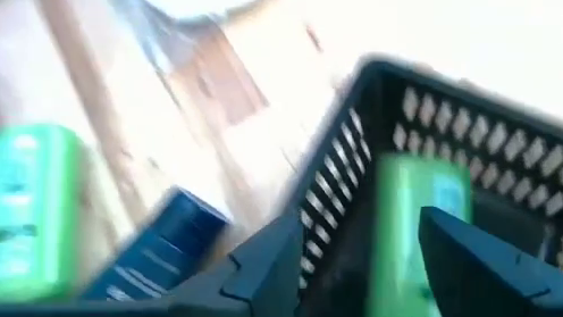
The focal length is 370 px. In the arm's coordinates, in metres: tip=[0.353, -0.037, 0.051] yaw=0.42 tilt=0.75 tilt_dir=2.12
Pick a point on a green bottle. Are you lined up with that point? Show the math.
Green bottle: pixel (409, 249)
Going straight down, the gripper lands at: (371, 241)
Error right in the picture ≈ 0.014 m
Error up in the picture ≈ -0.004 m
Picture right, in the arm's axes = (cos(yaw), sin(yaw)) = (cos(0.42), sin(0.42)) = (0.913, 0.408)
Picture up, in the arm's axes = (-sin(yaw), cos(yaw)) = (-0.408, 0.913)
Move = error right × picture right + error up × picture up = 0.014 × (0.913, 0.408) + (-0.004) × (-0.408, 0.913) = (0.014, 0.002) m
Goal = tip + move = (0.353, -0.037) + (0.014, 0.002) = (0.367, -0.035) m
Distance to move = √(0.014² + 0.002²) = 0.014 m
Lined up (within 0.02 m)? 0.014 < 0.02, so yes
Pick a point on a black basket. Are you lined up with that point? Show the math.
Black basket: pixel (506, 180)
Going straight down, the gripper lands at: (371, 241)
Error right in the picture ≈ 0.057 m
Error up in the picture ≈ 0.024 m
Picture right, in the arm's axes = (cos(yaw), sin(yaw)) = (cos(0.42), sin(0.42)) = (0.913, 0.408)
Picture up, in the arm's axes = (-sin(yaw), cos(yaw)) = (-0.408, 0.913)
Move = error right × picture right + error up × picture up = 0.057 × (0.913, 0.408) + 0.024 × (-0.408, 0.913) = (0.042, 0.045) m
Goal = tip + move = (0.353, -0.037) + (0.042, 0.045) = (0.395, 0.008) m
Distance to move = √(0.042² + 0.045²) = 0.062 m
Lined up (within 0.02 m)? 0.062 ≥ 0.02, so no
